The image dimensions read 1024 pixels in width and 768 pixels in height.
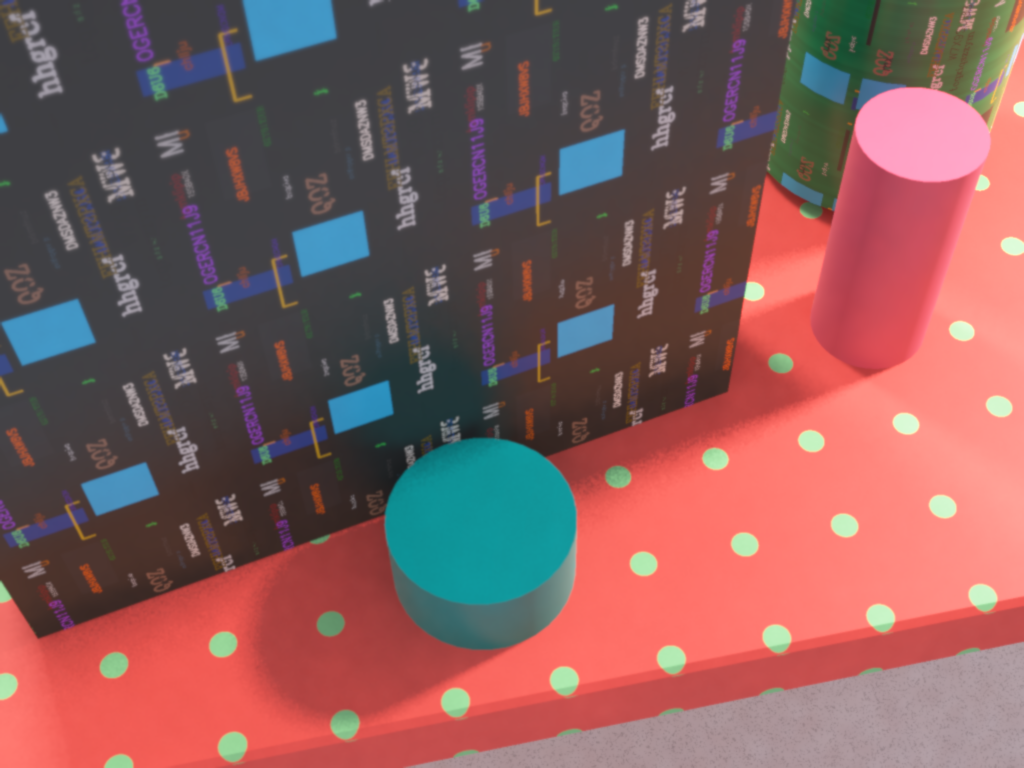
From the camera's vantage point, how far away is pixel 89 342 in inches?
12.46

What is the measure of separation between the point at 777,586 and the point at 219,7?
0.228m

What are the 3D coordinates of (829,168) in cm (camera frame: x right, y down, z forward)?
(10.3, -7.0, 46.6)

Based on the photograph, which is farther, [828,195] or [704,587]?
[828,195]

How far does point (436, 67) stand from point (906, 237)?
0.539 feet

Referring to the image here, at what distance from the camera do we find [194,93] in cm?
27.6

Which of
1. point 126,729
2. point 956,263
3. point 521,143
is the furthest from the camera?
point 956,263

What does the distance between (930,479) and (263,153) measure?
230mm

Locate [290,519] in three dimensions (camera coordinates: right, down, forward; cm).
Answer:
(-6.2, 3.8, 40.2)

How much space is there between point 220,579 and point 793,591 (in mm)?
162

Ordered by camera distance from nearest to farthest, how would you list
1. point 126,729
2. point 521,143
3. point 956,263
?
point 521,143 < point 126,729 < point 956,263

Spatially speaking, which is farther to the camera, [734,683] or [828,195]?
[828,195]

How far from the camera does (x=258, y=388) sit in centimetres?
35.2

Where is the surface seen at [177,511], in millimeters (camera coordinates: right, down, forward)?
(-88, 34, 378)

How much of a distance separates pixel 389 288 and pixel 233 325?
38 millimetres

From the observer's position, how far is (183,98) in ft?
0.904

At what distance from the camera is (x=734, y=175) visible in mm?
361

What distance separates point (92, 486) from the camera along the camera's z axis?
35.6 centimetres

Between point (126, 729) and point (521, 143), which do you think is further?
point (126, 729)

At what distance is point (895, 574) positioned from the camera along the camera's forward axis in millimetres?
406

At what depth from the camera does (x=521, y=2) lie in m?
0.290

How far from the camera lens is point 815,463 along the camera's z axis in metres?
0.428

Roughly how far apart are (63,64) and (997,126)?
0.357m
